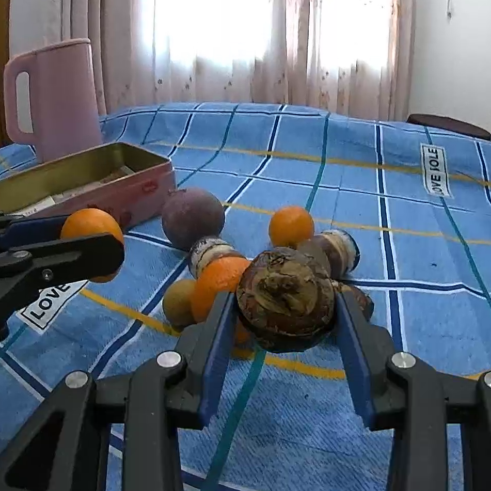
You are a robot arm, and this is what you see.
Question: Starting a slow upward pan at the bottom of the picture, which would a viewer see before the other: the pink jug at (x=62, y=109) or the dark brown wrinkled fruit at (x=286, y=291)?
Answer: the dark brown wrinkled fruit

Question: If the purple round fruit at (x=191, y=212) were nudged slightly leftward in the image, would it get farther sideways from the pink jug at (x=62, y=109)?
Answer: no

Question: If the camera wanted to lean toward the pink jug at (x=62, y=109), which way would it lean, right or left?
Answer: left

